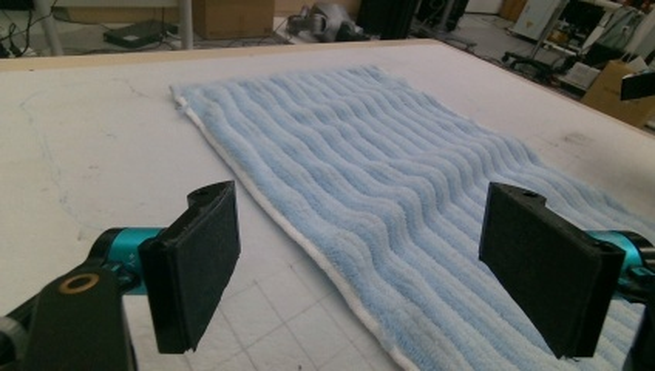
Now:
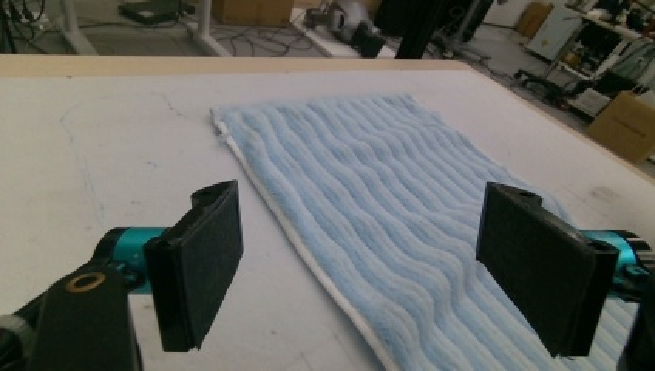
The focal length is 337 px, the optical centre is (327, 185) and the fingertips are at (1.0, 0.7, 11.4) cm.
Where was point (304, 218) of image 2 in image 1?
[260, 170]
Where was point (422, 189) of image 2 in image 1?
[384, 141]
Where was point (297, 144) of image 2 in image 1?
[257, 111]
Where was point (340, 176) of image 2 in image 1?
[300, 134]
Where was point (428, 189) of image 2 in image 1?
[391, 141]
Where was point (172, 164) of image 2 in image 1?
[131, 135]
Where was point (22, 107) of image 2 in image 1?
out of view
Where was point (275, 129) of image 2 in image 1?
[236, 99]
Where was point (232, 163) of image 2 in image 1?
[192, 131]
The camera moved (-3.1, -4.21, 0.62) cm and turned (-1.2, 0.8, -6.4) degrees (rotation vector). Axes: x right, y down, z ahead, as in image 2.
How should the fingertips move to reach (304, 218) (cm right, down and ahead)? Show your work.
In image 1: (260, 170)
Lens distortion: small
With the camera's turn undone = (260, 170) rotated by (1.2, -0.8, 6.4) degrees = (258, 155)
Disparity in y = 155 - 218 = -63 px
Pixels from centre = 155 - 185 = -30 px
Depth = (focal length * move down - pixels from centre * move ahead) / disparity = (337 * (-4.21) - (-30) * 0.62) / (-63) = (-1418.77 - (-18.6)) / (-63) = -1400.17 / (-63) = 22.2 cm
Right of the camera = (x - centre x) * depth / focal length = (304 - 327) * 22.2 / 337 = -1.5 cm
Down from the camera = (y - centre y) * depth / focal length = (218 - 185) * 22.2 / 337 = 2.2 cm
Offset = (right, down, depth) - fingertips = (-1.5, 2.2, 22.2) - (1.0, 0.7, 11.4) = (-2.5, 1.5, 10.8) cm
Between the fingers? no
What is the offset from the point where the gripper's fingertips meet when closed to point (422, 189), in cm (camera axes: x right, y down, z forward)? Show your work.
In image 1: (384, 141)
Lens distortion: small
With the camera's turn undone = (384, 141) rotated by (1.2, -0.8, 6.4) degrees = (384, 140)
Disparity in y = 140 - 189 = -49 px
Pixels from centre = 140 - 185 = -45 px
Depth = (focal length * move down - pixels from centre * move ahead) / disparity = (337 * (-4.21) - (-45) * 0.62) / (-49) = (-1418.77 - (-27.9)) / (-49) = -1390.87 / (-49) = 28.4 cm
Right of the camera = (x - centre x) * depth / focal length = (422 - 327) * 28.4 / 337 = 8.0 cm
Down from the camera = (y - centre y) * depth / focal length = (189 - 185) * 28.4 / 337 = 0.3 cm
Offset = (right, down, depth) - fingertips = (8.0, 0.3, 28.4) - (1.0, 0.7, 11.4) = (7.0, -0.4, 17.0) cm
Between the fingers? no
